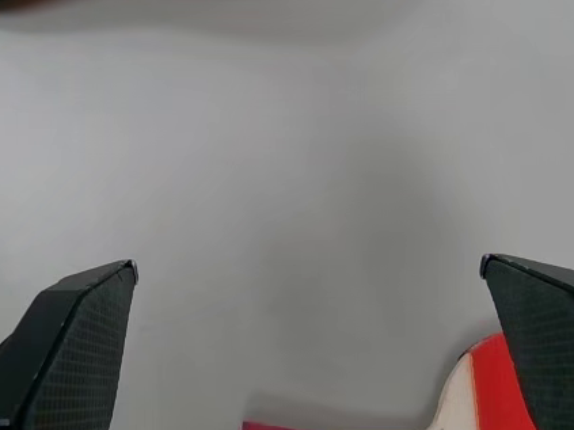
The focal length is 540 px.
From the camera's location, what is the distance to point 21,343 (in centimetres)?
6.7

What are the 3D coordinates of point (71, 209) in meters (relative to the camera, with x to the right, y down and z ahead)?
(-0.109, -0.003, 0.263)

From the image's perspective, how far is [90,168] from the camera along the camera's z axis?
275 millimetres

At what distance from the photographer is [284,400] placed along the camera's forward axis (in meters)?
0.246

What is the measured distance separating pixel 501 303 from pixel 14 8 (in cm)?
31.8

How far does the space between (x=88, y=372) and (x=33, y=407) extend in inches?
0.65

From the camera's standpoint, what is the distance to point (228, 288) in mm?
262

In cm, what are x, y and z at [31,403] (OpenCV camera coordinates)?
(-2.9, 2.2, 5.9)

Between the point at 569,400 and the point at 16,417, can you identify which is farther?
the point at 569,400

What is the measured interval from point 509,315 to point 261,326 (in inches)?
6.70

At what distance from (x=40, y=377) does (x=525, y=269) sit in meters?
0.079

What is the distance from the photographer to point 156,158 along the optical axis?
28.5 cm

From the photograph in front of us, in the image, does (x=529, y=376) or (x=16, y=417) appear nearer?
(x=16, y=417)

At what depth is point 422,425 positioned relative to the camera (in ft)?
0.843

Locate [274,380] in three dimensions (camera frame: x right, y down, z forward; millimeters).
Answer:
(-6, 78, 248)

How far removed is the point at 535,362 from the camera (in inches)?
3.51

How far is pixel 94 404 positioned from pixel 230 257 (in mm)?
191

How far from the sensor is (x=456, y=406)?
0.258 meters

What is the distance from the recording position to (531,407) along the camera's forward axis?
0.300 feet

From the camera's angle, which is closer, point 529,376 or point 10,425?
point 10,425
